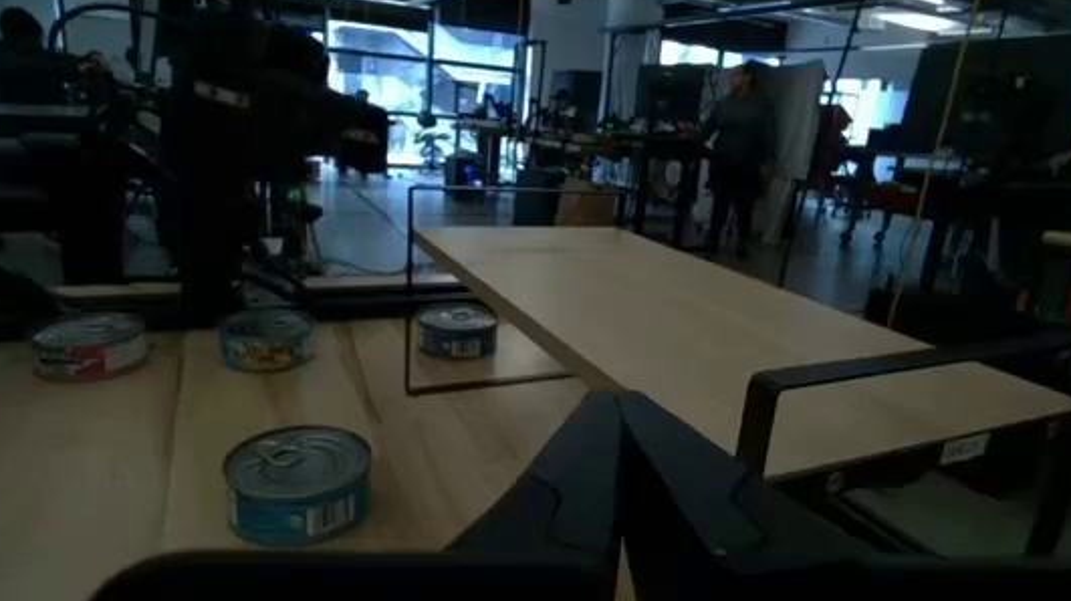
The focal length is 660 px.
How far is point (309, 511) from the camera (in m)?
0.367
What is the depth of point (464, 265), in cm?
40.5
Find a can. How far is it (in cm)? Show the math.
Location: (299, 466)
Edges: (228, 486), (368, 486)
Apparent size = 368 − 228 = 140 px
Physical size ≈ 7.6 cm
Depth = focal length × physical size / apparent size = 660 × 7.6 / 140 = 35.8 cm
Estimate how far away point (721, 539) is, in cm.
6.0
